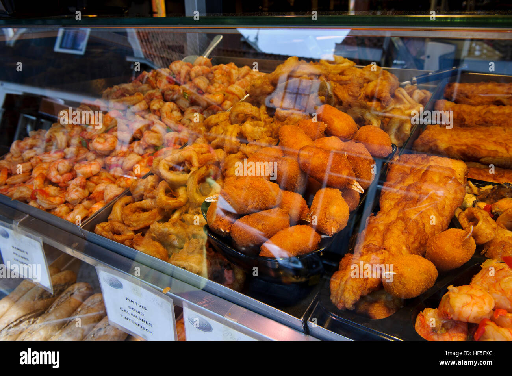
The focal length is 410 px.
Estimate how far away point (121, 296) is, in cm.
46.1
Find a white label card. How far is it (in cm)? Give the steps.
Pixel: (136, 306)
Opposite edges: (95, 268), (177, 338)
Size in the image = sqrt((177 - 95)**2 + (338 - 268)**2) = 108 px
Physical size ~ 11.9 cm
Distance from the camera = focal length * physical size / size in the image = 410 * 11.9 / 108 = 45.2 cm
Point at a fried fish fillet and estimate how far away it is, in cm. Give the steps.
Pixel: (402, 220)
Opposite edges: (334, 303), (451, 160)
Size in the image = sqrt((451 - 334)**2 + (303 - 160)**2) = 185 px
Physical size ~ 18.9 cm
Distance from the camera = focal length * physical size / size in the image = 410 * 18.9 / 185 = 41.9 cm
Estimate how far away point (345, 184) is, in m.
0.405
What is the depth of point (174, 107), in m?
0.713
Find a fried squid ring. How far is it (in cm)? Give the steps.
Pixel: (177, 164)
Opposite edges: (163, 179), (196, 152)
Size in the image = sqrt((196 - 163)**2 + (179 - 152)**2) = 43 px
Physical size ~ 5.3 cm
Distance from the camera = focal length * physical size / size in the image = 410 * 5.3 / 43 = 50.5 cm
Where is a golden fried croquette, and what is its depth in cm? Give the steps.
Pixel: (249, 195)
Opposite edges: (218, 197), (281, 193)
Size in the image = sqrt((281 - 218)**2 + (197 - 193)**2) = 63 px
Physical size ~ 6.0 cm
Distance from the camera = focal length * physical size / size in the image = 410 * 6.0 / 63 = 39.0 cm
